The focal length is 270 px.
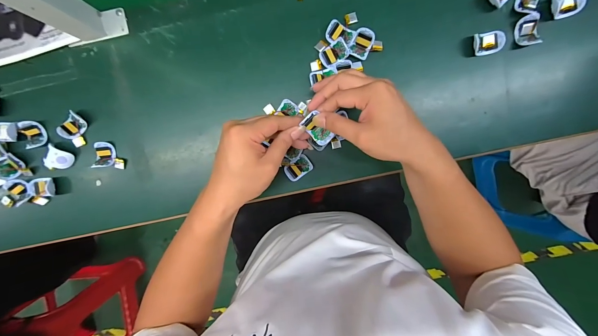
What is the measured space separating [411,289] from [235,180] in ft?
0.714

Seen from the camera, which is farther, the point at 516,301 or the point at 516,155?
the point at 516,155

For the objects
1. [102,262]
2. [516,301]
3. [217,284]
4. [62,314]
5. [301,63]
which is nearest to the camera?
[516,301]

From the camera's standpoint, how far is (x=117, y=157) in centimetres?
43.4

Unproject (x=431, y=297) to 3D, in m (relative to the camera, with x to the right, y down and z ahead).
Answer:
(0.129, 0.127, 0.258)

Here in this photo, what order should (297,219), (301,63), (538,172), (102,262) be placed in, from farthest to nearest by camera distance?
(102,262) → (538,172) → (297,219) → (301,63)

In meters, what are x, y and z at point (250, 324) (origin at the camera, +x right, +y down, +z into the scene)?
(-0.046, 0.146, 0.248)

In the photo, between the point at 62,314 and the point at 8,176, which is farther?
the point at 62,314

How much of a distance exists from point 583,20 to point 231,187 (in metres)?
0.564

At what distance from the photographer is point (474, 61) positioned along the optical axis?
1.326ft

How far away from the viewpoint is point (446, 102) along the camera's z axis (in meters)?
0.418

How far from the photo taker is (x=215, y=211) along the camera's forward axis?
306 millimetres

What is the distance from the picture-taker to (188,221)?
32.2 cm

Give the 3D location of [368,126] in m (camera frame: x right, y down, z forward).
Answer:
(0.076, -0.046, 0.288)

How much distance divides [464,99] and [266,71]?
31.4 centimetres

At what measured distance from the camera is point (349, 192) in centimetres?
60.2

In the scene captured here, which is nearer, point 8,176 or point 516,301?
point 516,301

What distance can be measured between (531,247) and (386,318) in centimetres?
139.6

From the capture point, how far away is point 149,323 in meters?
0.329

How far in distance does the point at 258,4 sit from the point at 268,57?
0.077m

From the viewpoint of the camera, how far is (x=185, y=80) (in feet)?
1.357

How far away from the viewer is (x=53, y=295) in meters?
1.188

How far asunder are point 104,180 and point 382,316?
1.534 ft
